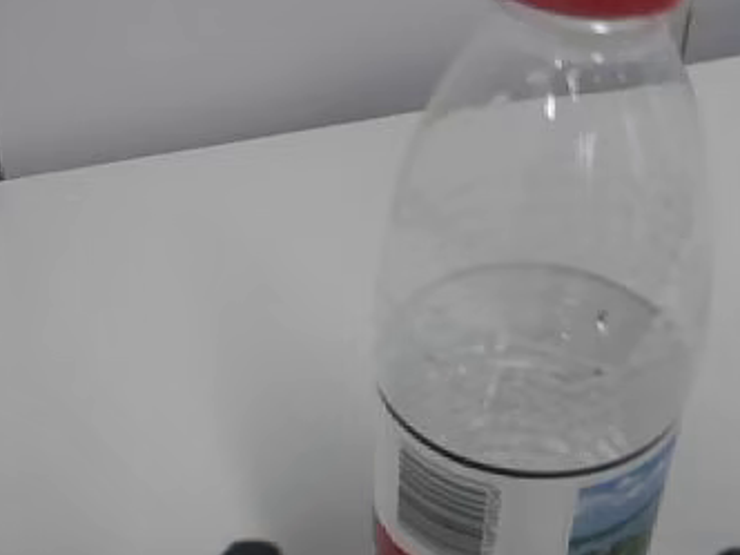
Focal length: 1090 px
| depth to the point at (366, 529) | 0.307 metres |
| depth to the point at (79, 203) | 0.442 metres |
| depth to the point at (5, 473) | 0.321 metres |
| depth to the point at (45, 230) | 0.425 metres |
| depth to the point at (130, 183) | 0.456 metres |
